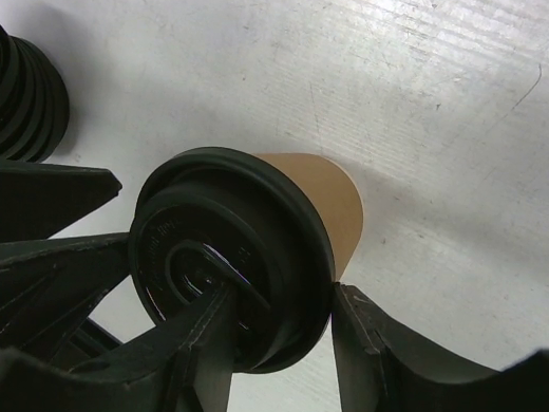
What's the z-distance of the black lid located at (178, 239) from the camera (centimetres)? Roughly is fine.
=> 15 cm.
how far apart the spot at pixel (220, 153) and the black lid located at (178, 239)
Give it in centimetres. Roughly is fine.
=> 3 cm.
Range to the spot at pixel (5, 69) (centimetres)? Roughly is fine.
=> 24 cm.
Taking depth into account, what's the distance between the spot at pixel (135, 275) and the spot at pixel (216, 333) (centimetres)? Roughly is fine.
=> 7 cm.
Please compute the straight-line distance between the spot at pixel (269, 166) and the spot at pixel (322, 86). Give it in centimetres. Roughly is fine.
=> 10 cm.
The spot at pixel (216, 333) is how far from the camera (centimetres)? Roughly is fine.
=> 10 cm.
